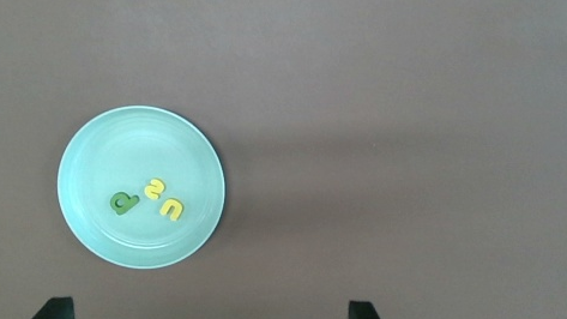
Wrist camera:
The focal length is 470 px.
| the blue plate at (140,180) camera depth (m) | 0.57 |
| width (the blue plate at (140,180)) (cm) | 20 |
